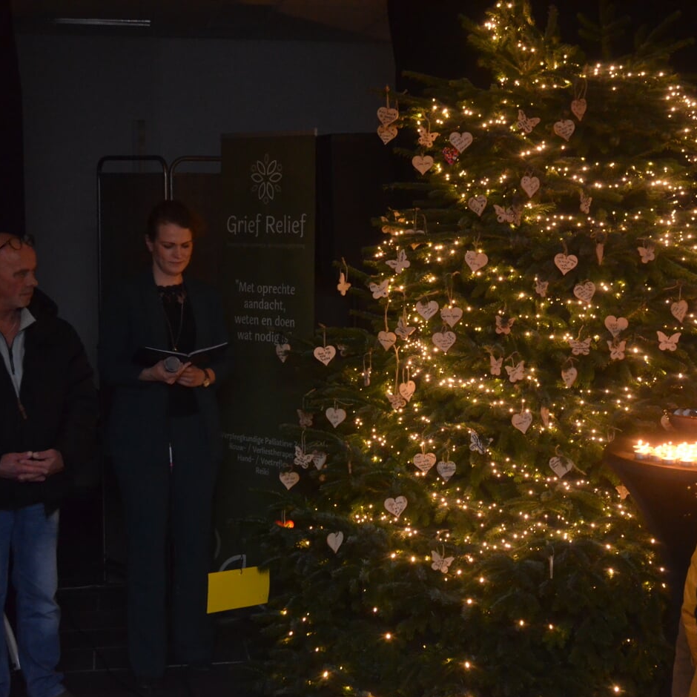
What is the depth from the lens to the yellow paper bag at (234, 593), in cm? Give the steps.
Edge pixels: (207, 594), (269, 584)
Physical size across the line of sight: about 26.4 cm
Size in the image = sqrt((269 - 207)^2 + (594 - 584)^2) = 63 px
Focal length: about 1020 px
Depth = focal length * physical size / size in the image = 1020 * 26.4 / 63 = 427.4 cm
